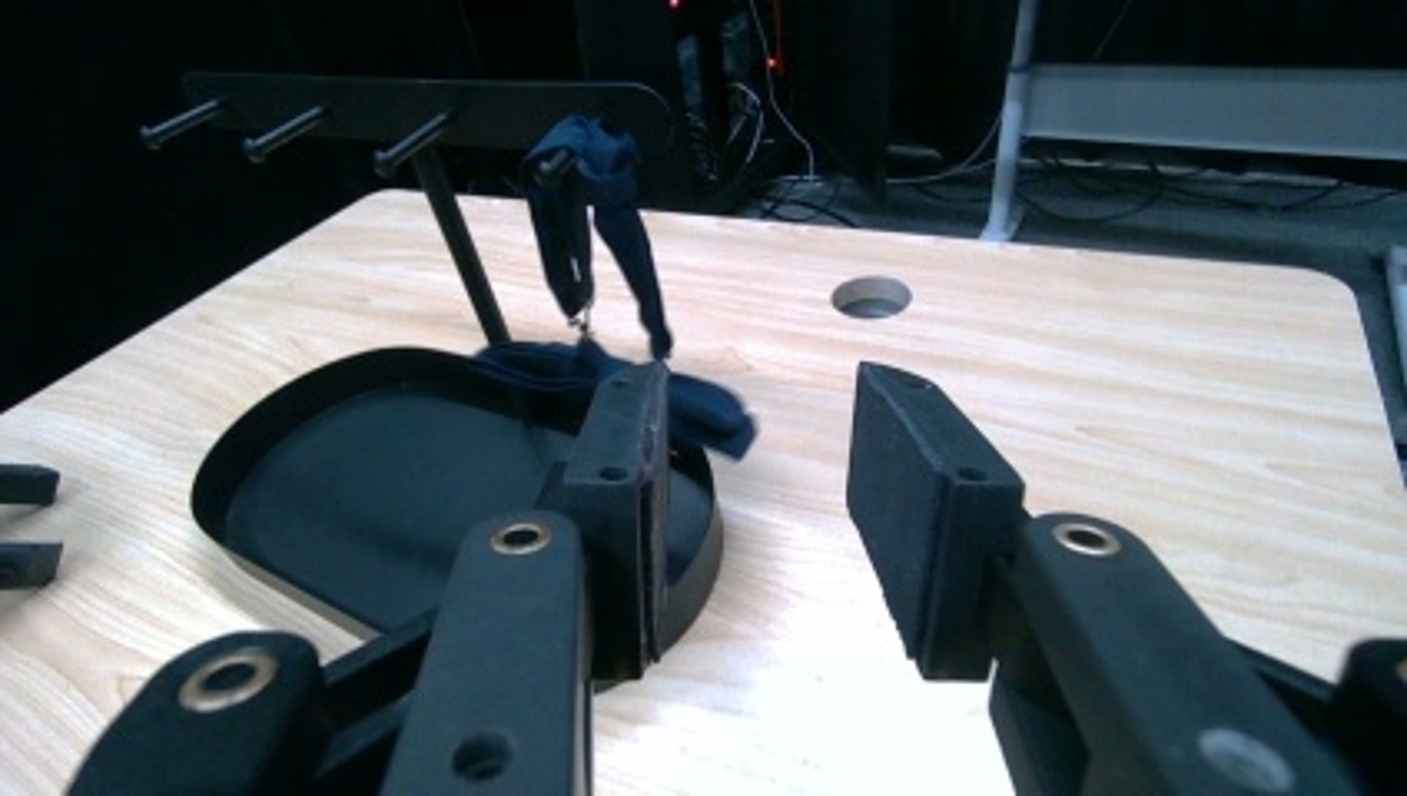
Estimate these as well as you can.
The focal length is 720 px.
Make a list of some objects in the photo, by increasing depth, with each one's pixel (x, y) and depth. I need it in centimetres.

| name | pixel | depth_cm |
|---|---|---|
| black jewelry stand | [416, 117] | 28.2 |
| dark blue fabric strap | [705, 412] | 29.6 |

